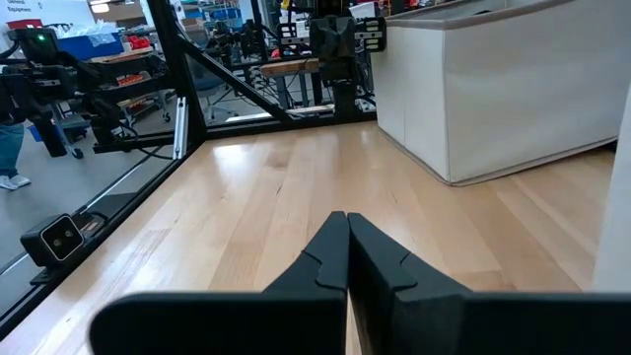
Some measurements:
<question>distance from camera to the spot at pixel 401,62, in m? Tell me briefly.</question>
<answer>0.486 meters from the camera.</answer>
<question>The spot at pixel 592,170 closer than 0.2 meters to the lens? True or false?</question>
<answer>false</answer>
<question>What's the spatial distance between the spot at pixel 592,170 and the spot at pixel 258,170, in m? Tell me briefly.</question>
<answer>About 0.499 meters apart.</answer>
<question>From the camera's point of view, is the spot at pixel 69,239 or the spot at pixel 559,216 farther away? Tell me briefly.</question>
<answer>The spot at pixel 69,239 sits farther back.</answer>
